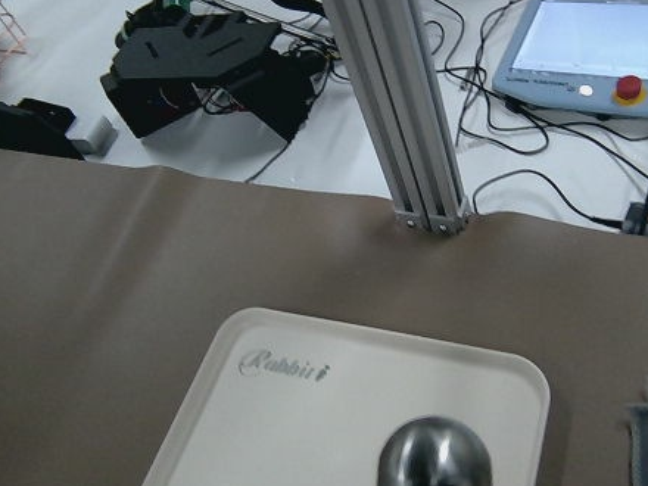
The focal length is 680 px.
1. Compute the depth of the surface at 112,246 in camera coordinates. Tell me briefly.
30.9 in or so.
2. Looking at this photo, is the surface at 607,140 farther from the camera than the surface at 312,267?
yep
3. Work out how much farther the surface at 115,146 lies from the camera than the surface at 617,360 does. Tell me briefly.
The surface at 115,146 is 21.8 in farther back.
